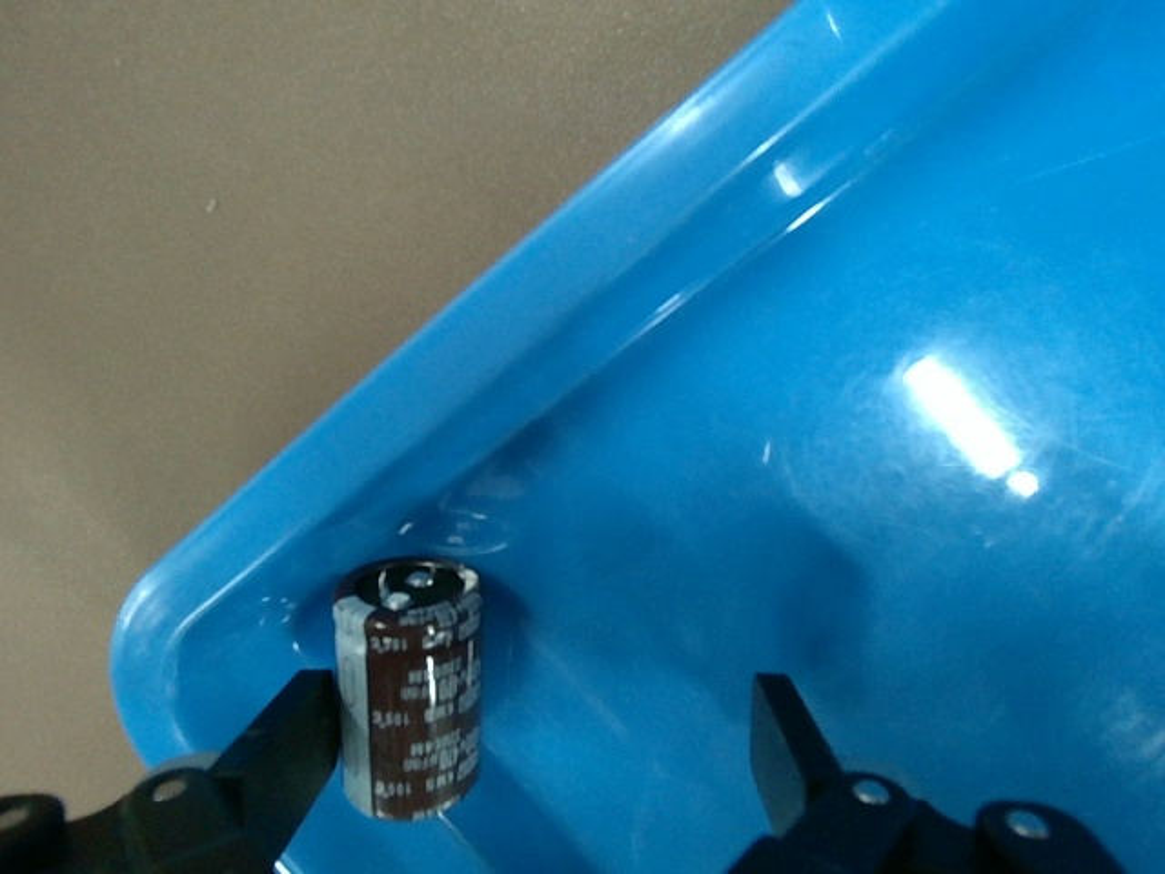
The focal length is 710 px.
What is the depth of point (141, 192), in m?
0.149
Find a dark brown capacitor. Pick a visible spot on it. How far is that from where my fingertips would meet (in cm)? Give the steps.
Where the fingertips would meet: pixel (543, 711), depth ≈ 16.4 cm
Dark brown capacitor: pixel (415, 703), depth ≈ 13.7 cm
Forward = object depth - fingertip depth = 13.7 - 16.4 = -2.7 cm
Right of the fingertips ≈ -2.3 cm
Down from the fingertips ≈ -1.2 cm
Total distance = √(forward² + right² + down²) = √((-2.7)² + (-2.3)² + (-1.2)²) = 3.7 cm
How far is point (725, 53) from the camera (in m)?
0.123
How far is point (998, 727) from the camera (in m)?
0.145
